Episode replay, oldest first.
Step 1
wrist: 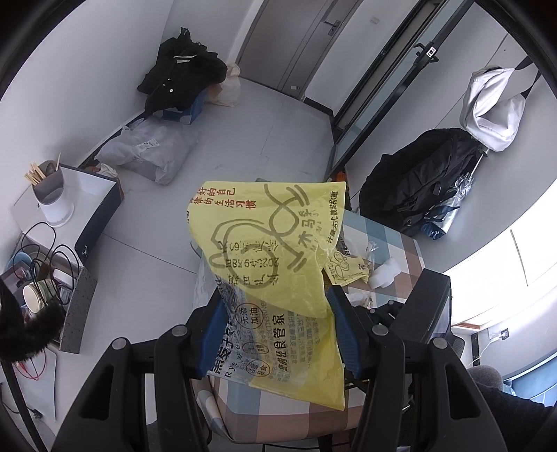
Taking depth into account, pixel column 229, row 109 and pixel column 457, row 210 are 1.480 meters apart.
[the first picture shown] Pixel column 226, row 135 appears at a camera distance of 1.117 meters.
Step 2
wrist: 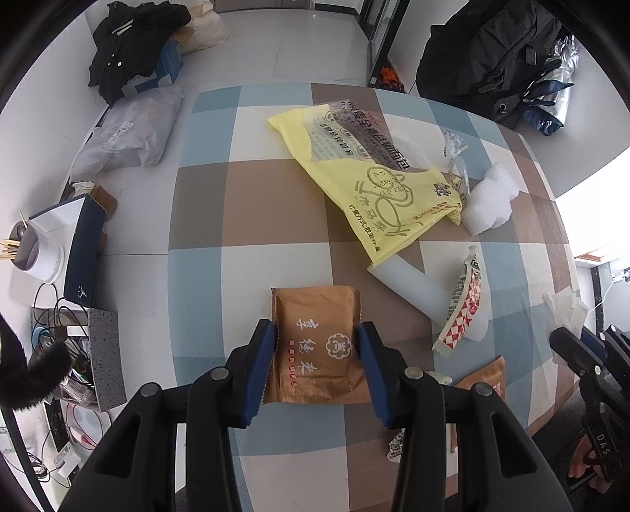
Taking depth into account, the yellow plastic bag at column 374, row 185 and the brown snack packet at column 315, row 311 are 0.085 meters apart.
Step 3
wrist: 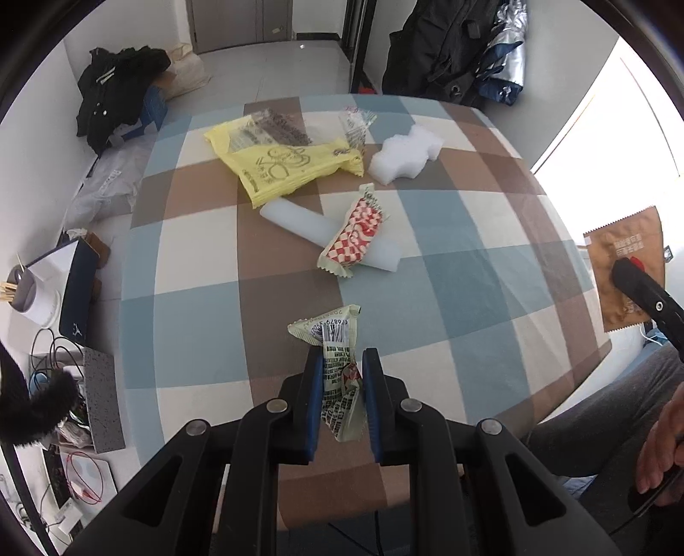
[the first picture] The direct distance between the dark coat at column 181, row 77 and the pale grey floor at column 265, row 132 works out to 0.717 meters.
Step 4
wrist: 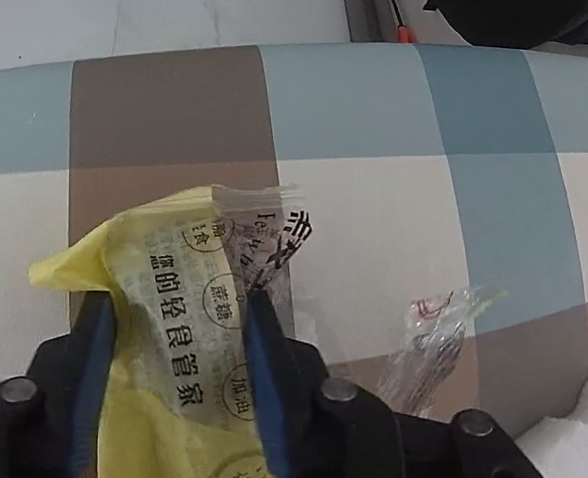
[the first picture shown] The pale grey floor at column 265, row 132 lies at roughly 1.300 meters from the camera.
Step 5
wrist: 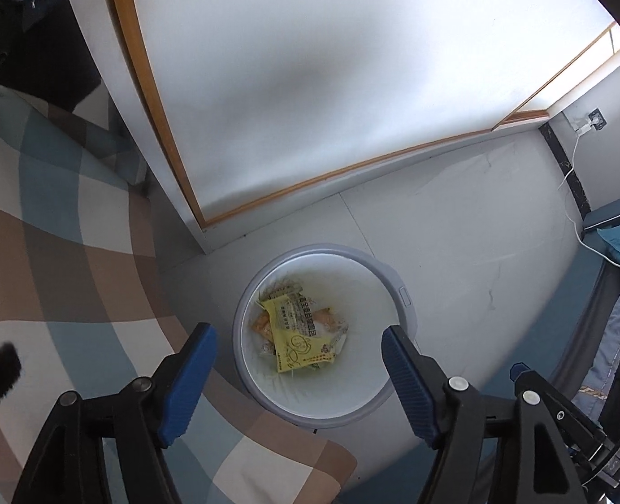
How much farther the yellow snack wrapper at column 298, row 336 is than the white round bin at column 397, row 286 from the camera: 0.138 meters.
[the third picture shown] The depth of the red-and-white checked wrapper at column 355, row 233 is 0.156 meters.
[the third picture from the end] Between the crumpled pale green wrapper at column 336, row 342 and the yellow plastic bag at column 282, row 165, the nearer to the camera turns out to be the crumpled pale green wrapper.
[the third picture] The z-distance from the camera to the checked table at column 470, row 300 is 0.175 meters.
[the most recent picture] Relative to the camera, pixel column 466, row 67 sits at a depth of 0.257 meters.
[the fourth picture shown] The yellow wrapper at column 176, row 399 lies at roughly 0.105 meters from the camera.
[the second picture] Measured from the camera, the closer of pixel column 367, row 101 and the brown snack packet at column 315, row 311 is the brown snack packet at column 315, row 311.
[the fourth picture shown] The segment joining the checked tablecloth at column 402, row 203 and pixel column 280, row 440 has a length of 0.094 meters.
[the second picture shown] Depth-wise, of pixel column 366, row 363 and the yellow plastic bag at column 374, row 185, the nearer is pixel column 366, row 363.
